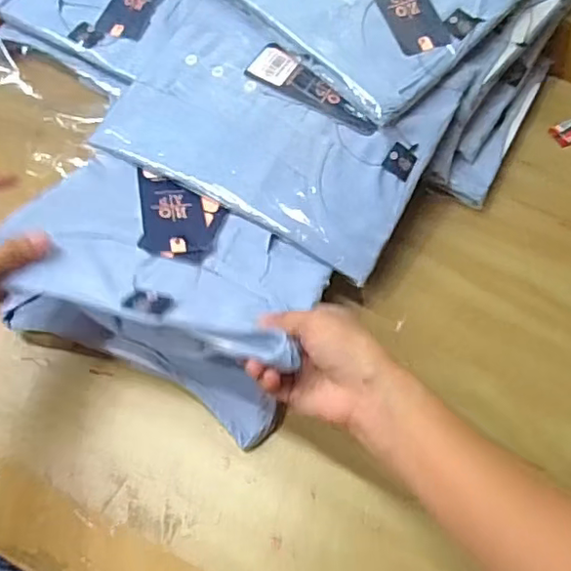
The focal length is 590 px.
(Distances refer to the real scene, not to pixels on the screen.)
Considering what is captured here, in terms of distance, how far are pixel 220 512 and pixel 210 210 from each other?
21.8 centimetres

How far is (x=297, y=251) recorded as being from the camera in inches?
17.81

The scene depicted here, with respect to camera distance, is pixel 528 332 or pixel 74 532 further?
pixel 528 332

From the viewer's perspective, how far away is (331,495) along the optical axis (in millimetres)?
421

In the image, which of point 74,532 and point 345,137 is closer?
point 74,532

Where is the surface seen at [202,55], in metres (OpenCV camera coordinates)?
(-0.070, -0.199, 0.508)

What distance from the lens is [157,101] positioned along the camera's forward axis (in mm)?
495

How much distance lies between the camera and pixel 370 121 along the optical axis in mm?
462

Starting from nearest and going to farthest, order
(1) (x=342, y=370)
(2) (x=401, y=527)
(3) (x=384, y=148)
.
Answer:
(1) (x=342, y=370)
(2) (x=401, y=527)
(3) (x=384, y=148)

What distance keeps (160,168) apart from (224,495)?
0.817ft

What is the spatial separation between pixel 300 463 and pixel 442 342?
0.146m

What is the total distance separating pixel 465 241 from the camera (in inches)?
19.94

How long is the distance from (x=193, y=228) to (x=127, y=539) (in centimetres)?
21.5

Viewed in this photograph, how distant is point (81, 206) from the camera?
441 mm

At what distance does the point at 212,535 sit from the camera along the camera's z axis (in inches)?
16.29

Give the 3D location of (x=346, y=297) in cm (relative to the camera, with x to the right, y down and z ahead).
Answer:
(5.2, 0.9, 48.8)

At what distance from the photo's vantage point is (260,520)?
41.6 centimetres

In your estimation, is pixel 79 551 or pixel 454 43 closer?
pixel 79 551

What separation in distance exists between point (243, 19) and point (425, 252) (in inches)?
10.13

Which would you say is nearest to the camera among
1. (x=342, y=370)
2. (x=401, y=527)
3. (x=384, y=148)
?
(x=342, y=370)

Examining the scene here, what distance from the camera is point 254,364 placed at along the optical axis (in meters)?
0.355

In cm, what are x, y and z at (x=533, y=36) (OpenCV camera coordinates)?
(22.6, -22.8, 50.7)

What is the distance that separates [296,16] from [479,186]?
21.5 centimetres
